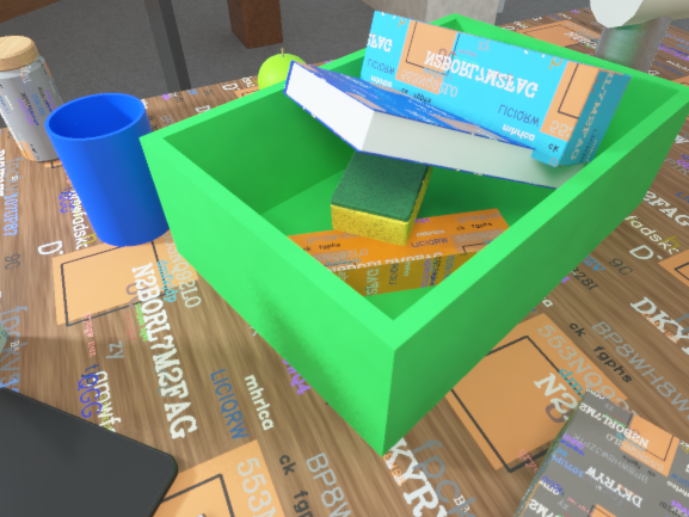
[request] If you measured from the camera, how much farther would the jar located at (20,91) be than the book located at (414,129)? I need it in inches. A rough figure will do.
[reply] roughly 7 inches
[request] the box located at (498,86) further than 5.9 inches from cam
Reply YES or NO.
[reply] YES
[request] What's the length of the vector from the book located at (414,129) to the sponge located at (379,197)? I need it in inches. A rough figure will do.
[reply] roughly 3 inches
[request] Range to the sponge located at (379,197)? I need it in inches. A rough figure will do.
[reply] roughly 15 inches
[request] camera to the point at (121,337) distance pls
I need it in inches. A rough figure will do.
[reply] roughly 15 inches
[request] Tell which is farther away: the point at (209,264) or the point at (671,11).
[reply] the point at (671,11)
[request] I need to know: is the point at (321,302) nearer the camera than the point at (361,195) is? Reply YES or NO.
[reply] YES
